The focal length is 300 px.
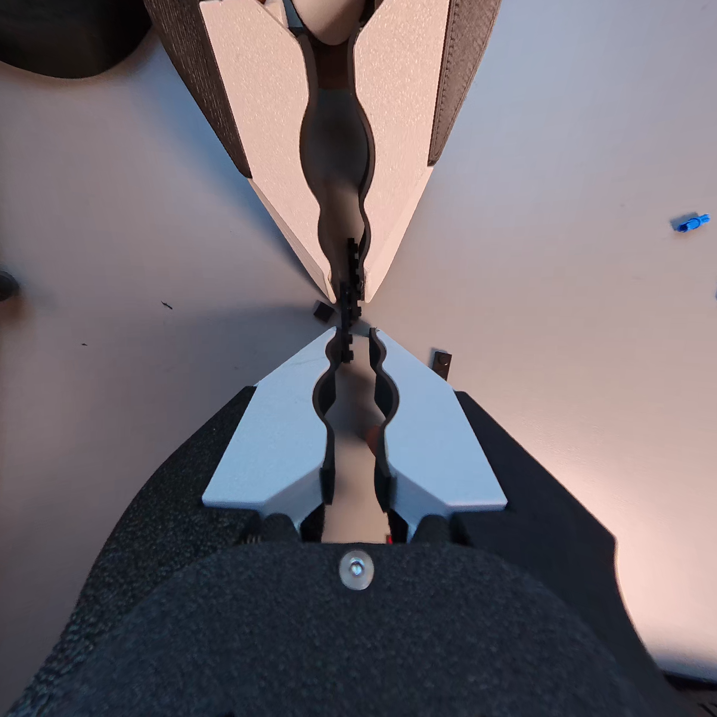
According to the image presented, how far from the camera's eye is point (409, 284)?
0.157 m

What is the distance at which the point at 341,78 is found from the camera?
0.134 metres

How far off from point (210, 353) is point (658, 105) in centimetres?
27.2

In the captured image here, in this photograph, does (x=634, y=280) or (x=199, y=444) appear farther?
(x=634, y=280)

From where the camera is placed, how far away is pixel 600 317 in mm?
158

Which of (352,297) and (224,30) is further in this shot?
(352,297)

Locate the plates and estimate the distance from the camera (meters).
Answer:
[349, 310], 0.153 meters

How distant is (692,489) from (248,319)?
246mm

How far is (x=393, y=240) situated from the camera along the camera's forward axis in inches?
4.84

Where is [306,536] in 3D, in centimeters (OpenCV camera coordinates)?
(-2.6, 8.9, 15.1)

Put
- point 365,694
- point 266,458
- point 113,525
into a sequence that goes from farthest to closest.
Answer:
point 113,525, point 266,458, point 365,694

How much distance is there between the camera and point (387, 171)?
10.4 centimetres

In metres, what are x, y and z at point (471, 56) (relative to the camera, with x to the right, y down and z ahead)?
(0.032, -0.085, 0.085)

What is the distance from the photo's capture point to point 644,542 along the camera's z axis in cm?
15.4

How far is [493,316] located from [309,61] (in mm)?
128

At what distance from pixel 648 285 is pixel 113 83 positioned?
300 mm

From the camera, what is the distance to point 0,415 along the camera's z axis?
0.151 meters

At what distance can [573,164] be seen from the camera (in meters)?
0.160
